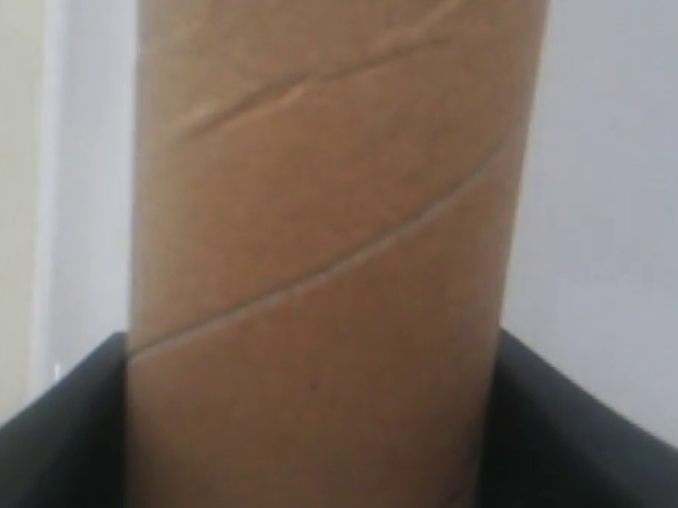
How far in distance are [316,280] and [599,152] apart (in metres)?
0.089

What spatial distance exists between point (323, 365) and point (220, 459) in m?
0.017

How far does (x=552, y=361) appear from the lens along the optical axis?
0.169 m

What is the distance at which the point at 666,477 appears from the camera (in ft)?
0.262

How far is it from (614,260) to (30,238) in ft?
0.550

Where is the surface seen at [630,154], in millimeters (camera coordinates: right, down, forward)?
(57, -20, 148)

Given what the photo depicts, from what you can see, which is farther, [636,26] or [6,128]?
[6,128]

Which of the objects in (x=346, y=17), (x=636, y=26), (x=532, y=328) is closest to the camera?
(x=346, y=17)

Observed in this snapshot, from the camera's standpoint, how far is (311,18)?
7.8cm

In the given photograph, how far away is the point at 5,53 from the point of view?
0.209m

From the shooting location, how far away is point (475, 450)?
10.4cm

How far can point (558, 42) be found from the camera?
0.483 ft

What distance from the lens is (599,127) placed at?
14.9 cm

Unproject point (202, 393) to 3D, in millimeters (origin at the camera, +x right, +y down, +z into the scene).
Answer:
(-17, 17, 90)

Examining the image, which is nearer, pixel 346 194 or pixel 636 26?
pixel 346 194

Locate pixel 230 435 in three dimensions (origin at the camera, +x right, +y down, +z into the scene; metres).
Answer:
(-0.012, 0.020, 0.082)

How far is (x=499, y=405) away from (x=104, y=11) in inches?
5.79

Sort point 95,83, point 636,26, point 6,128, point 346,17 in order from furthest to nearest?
1. point 6,128
2. point 95,83
3. point 636,26
4. point 346,17

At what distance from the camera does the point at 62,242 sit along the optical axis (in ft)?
0.702

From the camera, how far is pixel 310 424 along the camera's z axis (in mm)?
89

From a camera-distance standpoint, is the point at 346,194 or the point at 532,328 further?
the point at 532,328

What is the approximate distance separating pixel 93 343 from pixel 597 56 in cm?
16.0
